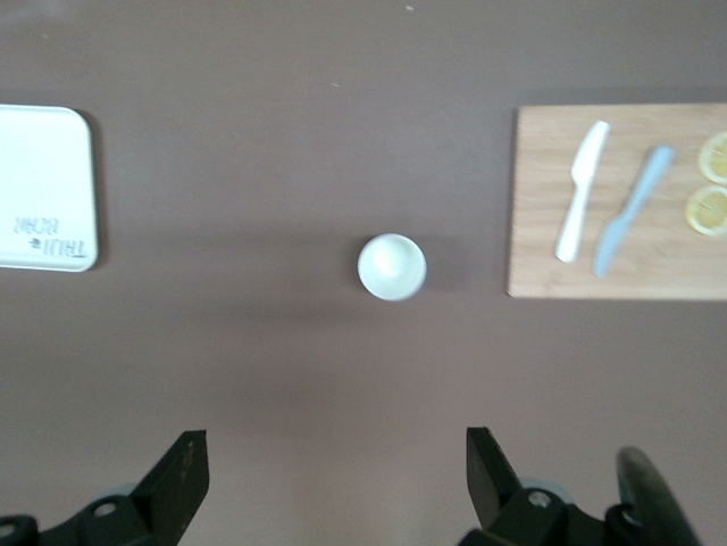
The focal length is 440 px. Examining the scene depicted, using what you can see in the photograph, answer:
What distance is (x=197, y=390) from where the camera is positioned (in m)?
0.65

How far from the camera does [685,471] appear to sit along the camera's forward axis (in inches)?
24.39

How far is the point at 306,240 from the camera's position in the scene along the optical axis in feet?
1.95

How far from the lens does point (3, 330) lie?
651mm

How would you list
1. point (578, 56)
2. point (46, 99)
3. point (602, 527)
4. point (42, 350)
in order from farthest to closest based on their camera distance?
point (42, 350)
point (46, 99)
point (578, 56)
point (602, 527)

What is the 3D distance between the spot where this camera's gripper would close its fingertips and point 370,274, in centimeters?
39.9

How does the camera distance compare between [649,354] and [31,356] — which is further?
[31,356]

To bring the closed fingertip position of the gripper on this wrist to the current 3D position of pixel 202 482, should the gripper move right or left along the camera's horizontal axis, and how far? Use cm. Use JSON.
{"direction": "left", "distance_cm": 4.4}

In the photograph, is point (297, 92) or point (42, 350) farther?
point (42, 350)

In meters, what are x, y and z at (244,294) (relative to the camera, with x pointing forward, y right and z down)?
(0.614, -0.170, 0.027)

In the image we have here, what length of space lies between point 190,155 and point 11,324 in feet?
1.25

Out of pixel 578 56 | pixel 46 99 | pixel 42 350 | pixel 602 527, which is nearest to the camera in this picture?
pixel 602 527

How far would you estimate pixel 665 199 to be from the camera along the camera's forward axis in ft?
1.79

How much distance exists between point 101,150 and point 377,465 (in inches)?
23.20

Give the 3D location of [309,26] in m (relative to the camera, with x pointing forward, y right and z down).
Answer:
(0.542, -0.070, -0.308)

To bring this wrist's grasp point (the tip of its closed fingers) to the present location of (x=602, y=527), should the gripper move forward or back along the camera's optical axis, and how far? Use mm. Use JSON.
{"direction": "back", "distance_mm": 65}

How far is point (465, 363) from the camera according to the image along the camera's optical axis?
2.006ft

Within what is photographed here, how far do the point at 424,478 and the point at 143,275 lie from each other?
0.50 metres

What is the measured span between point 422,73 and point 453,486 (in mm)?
576

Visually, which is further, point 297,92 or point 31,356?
point 31,356

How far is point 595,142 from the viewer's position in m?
0.54

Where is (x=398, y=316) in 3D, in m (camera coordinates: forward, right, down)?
(0.605, 0.044, 0.058)

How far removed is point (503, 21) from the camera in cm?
52.6

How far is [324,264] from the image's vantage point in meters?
0.60

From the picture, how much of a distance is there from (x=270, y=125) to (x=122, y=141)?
0.673ft

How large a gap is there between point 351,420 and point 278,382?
0.12 m

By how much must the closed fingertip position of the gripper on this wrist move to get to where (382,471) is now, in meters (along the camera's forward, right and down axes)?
(0.488, 0.034, 0.233)
